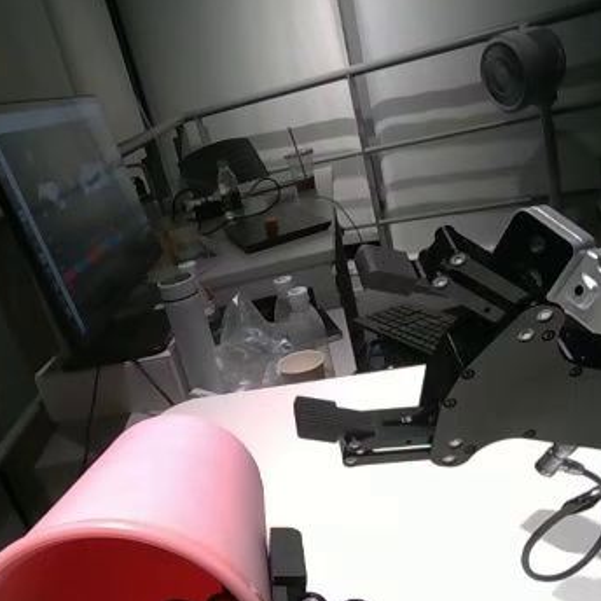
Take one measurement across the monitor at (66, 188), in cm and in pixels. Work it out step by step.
Physical size ≈ 36.1 cm
Edge pixels: (24, 101), (121, 302)
Size in the image = √((121 − 24)² + (302 − 101)²) = 223 px
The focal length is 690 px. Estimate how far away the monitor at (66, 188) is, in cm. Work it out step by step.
Distance = focal length × physical size ÷ size in the image = 690 × 36.1 ÷ 223 = 111.7 cm
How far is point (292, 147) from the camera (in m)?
3.035
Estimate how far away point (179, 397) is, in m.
1.184
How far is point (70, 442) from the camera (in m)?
1.190
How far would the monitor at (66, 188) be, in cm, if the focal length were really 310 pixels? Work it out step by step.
Distance = focal length × physical size ÷ size in the image = 310 × 36.1 ÷ 223 = 50.2 cm
